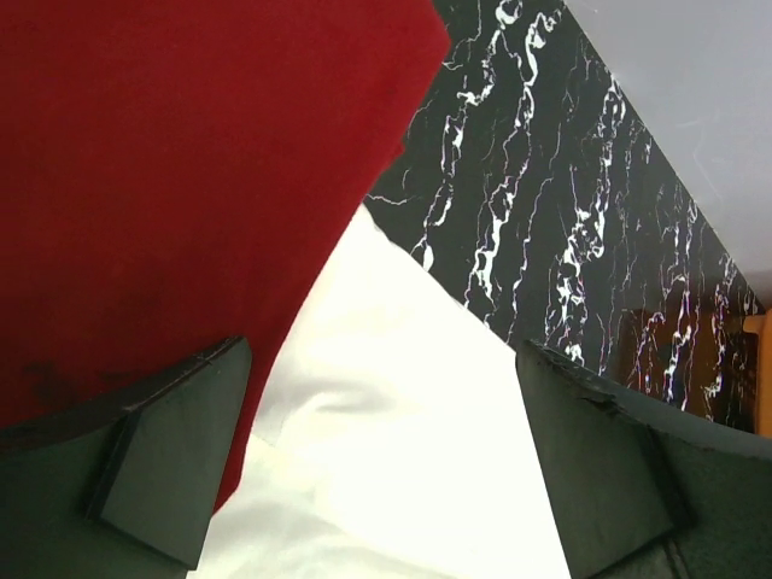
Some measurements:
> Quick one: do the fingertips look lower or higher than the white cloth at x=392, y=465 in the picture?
higher
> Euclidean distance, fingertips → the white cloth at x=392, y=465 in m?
approximately 0.141 m
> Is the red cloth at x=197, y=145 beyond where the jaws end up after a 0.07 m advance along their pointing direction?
no
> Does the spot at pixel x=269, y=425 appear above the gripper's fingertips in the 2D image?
no
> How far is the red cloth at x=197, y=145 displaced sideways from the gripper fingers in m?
left: 0.051 m
